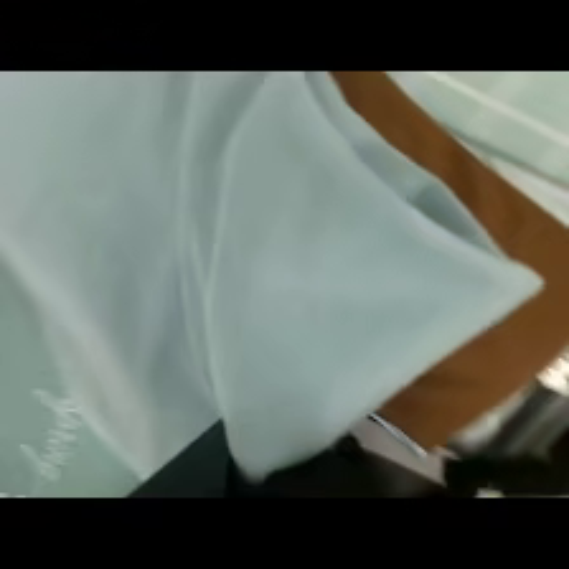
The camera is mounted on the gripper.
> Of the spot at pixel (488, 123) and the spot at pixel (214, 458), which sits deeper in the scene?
the spot at pixel (488, 123)
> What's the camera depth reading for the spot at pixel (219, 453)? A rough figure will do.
6 inches
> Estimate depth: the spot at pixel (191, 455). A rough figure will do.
6 inches
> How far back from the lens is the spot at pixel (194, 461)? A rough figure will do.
6 inches
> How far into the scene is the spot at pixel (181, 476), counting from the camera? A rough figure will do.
6 inches
